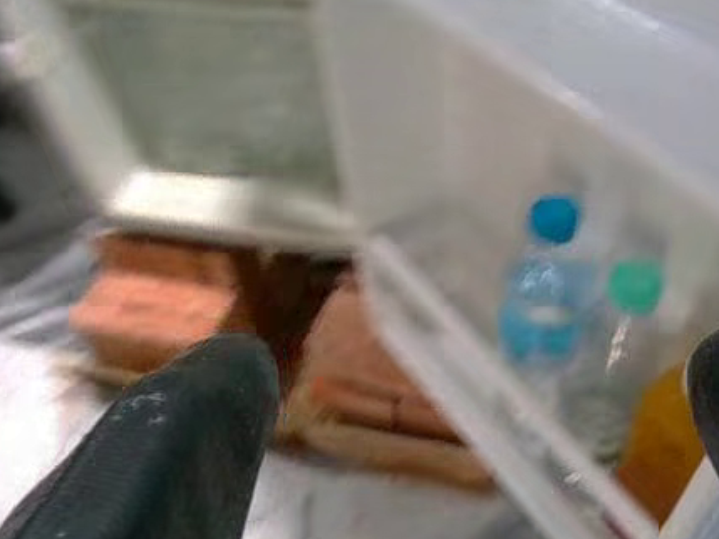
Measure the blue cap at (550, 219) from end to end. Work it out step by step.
Actual span ≈ 3.0 cm
Opposite edges: (528, 219), (579, 219)
Span in the image = 579 − 528 = 51 px
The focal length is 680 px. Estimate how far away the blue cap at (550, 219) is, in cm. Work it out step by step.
Depth = focal length × actual span / span in the image = 680 × 3.0 / 51 = 40.0 cm
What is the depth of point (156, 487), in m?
0.06
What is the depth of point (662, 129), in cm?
27.1
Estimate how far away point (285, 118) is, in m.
0.79
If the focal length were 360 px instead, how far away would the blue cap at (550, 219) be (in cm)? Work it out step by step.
Depth = focal length × actual span / span in the image = 360 × 3.0 / 51 = 21.2 cm
